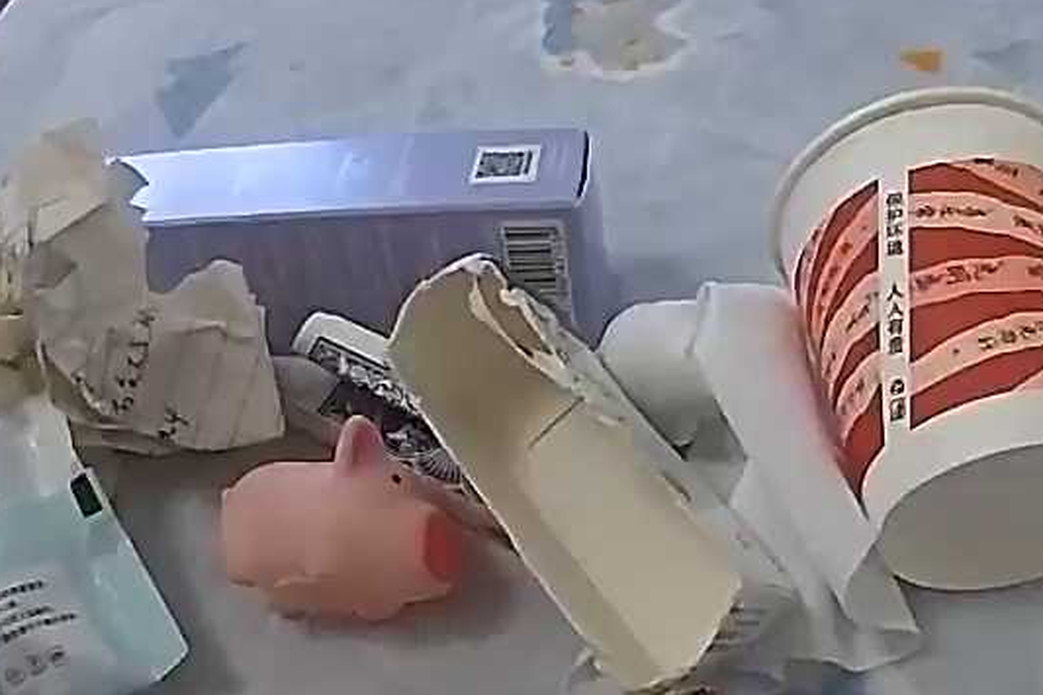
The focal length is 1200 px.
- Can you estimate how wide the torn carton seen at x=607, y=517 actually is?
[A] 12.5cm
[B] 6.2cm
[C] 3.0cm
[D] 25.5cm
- C
